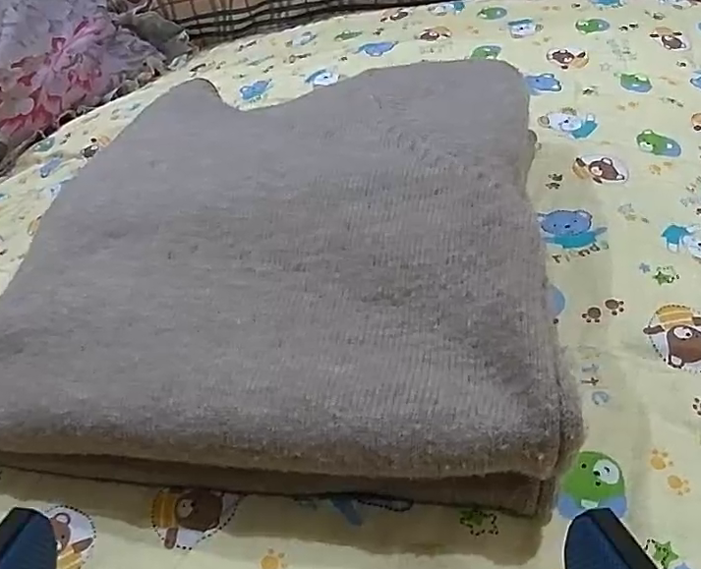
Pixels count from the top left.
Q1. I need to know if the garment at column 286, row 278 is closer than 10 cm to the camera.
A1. no

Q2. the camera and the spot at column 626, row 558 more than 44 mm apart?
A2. yes

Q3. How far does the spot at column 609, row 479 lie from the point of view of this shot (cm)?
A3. Maybe 15.9 cm.

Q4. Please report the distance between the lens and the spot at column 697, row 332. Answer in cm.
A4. Estimated at 19.8 cm.

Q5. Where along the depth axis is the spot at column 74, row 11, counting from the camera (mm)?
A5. Around 594 mm.

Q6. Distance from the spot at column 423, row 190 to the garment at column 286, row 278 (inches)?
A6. About 2.2 in, straight-line.

